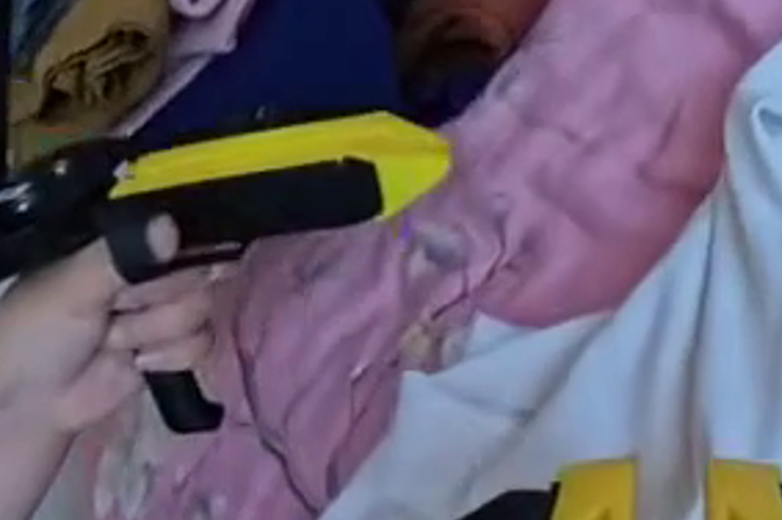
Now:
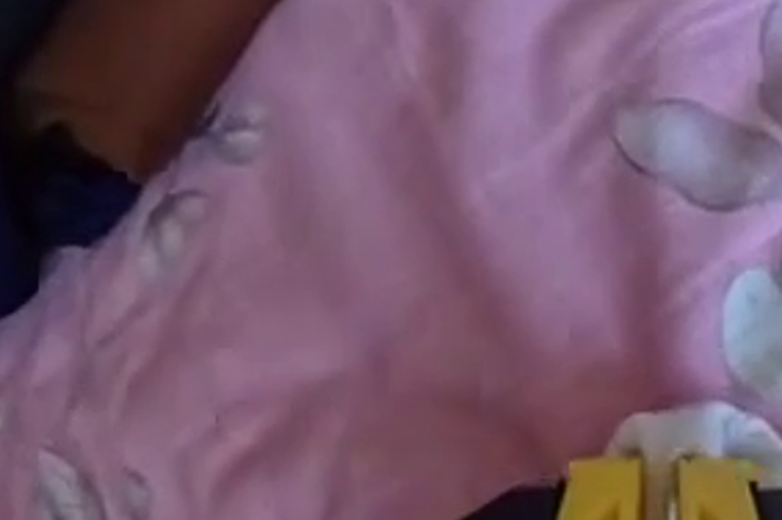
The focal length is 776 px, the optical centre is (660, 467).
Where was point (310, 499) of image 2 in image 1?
[637, 141]
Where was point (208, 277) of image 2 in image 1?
[550, 84]
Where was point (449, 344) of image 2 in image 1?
[716, 45]
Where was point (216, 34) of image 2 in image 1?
out of view
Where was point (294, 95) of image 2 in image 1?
out of view
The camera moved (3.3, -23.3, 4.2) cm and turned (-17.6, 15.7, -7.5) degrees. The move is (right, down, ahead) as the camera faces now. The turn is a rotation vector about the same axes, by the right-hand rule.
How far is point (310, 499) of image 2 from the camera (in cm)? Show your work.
In image 1: (637, 141)
Lens distortion: too large to triangulate
Depth by eye ≈ 19.7 cm
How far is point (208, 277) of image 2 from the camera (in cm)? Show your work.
In image 1: (550, 84)
Lens distortion: too large to triangulate
Depth by eye ≈ 21.1 cm
